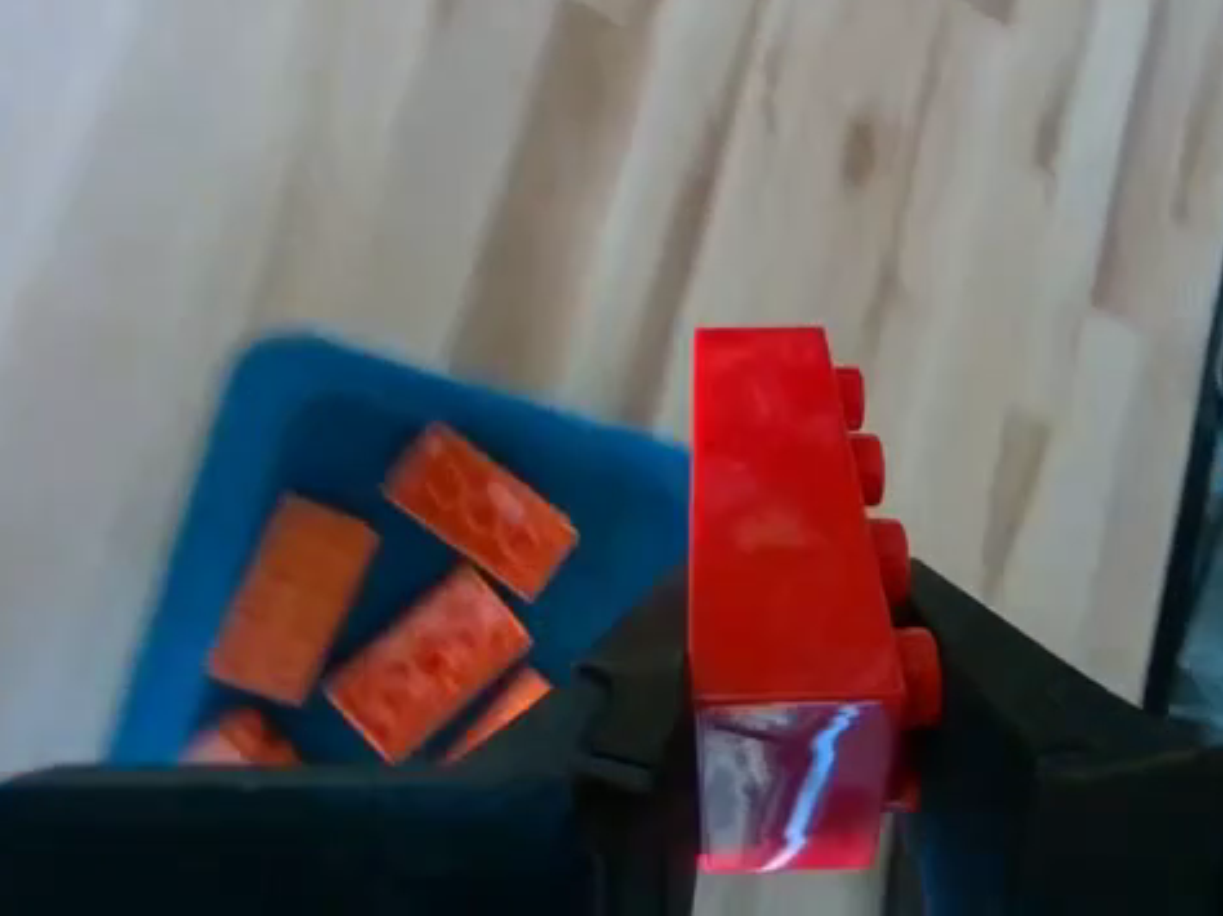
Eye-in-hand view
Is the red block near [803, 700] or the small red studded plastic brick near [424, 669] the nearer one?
The red block.
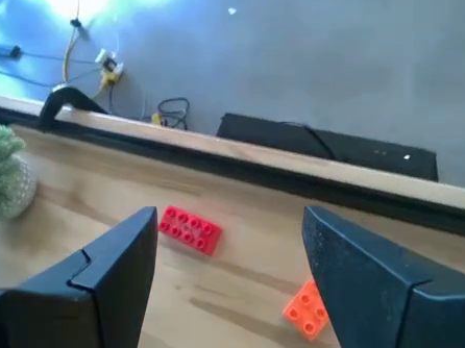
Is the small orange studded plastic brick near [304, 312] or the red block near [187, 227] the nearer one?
The small orange studded plastic brick.
